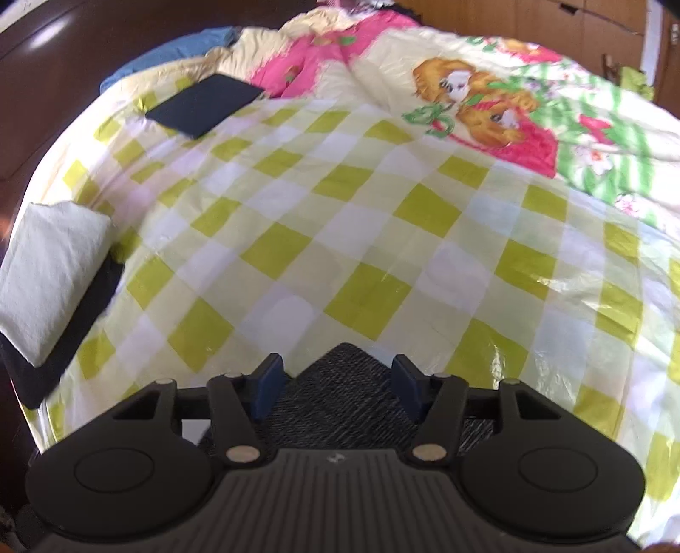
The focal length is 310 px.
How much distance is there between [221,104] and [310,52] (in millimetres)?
268

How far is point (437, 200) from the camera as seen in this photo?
0.987 ft

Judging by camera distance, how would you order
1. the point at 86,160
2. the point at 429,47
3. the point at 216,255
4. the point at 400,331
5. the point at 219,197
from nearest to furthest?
the point at 400,331 → the point at 216,255 → the point at 219,197 → the point at 86,160 → the point at 429,47

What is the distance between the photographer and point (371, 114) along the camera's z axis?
0.416 metres

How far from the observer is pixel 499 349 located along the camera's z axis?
0.212m

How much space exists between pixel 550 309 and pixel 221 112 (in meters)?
0.642

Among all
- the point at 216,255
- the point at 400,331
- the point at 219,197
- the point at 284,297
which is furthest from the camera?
the point at 219,197

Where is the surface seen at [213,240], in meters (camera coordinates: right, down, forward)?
(-0.135, -0.050, 0.335)

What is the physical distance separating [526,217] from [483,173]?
0.286 ft

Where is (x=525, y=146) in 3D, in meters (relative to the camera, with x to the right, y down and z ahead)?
(0.268, -0.196, 0.359)

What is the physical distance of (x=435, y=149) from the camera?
14.95 inches

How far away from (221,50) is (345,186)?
0.632 meters

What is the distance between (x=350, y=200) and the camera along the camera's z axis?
1.067 ft

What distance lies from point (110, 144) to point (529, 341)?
709 mm

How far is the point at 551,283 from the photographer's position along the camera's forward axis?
0.239 meters

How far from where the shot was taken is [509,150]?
368 mm

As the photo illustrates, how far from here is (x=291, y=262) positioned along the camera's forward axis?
0.976 ft

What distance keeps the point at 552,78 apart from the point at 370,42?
1.609 feet

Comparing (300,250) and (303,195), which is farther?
(303,195)

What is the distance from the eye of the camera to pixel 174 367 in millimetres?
256

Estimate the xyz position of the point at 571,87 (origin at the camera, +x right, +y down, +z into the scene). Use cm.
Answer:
(55.0, -45.8, 47.3)

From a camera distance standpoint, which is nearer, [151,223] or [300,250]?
[300,250]

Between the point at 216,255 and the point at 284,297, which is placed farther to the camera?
the point at 216,255
